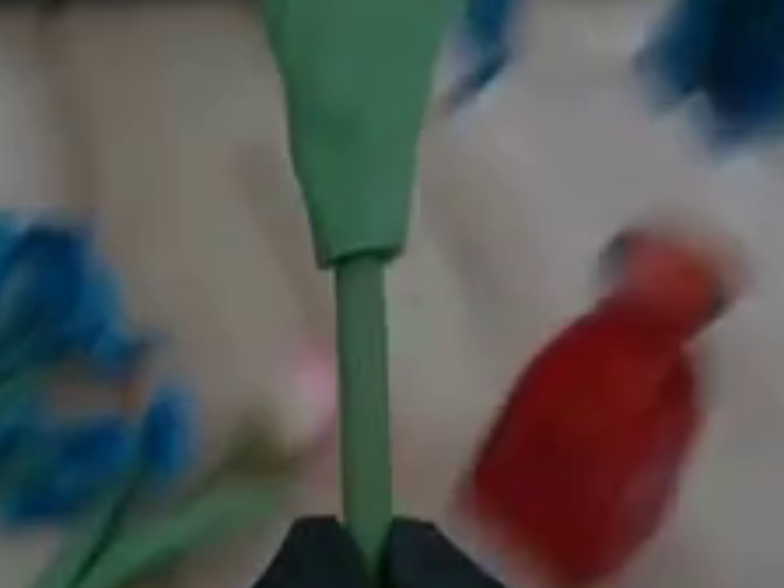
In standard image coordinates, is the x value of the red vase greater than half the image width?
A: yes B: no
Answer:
A
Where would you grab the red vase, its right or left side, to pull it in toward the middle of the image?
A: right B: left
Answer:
B
